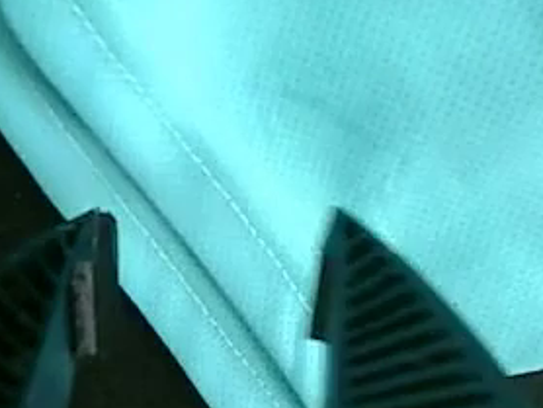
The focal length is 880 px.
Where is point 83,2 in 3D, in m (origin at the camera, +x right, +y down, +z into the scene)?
(-0.029, -0.031, 0.134)

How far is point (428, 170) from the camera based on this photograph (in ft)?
0.513

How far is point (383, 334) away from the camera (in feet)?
0.346

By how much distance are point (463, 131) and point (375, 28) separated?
0.024 meters

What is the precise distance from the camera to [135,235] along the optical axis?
15.9 cm

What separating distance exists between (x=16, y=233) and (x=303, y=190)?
0.172 ft

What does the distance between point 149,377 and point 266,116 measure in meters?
0.062

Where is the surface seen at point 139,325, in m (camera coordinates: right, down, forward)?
(-0.025, 0.023, 0.171)

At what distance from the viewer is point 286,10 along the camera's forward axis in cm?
13.9

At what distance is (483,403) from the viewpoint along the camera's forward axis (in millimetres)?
97

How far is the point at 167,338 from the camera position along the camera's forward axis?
0.169 metres

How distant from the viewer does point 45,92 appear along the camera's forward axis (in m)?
0.143

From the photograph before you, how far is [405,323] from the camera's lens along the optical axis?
0.352 feet

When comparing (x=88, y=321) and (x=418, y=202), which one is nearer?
(x=88, y=321)

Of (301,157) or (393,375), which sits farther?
(301,157)

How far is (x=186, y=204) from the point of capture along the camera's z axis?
0.155 meters

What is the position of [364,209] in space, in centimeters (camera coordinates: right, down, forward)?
(1.6, 0.1, 16.0)

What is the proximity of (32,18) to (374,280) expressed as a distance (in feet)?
0.217

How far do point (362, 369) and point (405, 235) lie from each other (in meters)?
0.066

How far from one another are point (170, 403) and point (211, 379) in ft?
0.045

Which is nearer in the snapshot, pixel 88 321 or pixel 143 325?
pixel 88 321
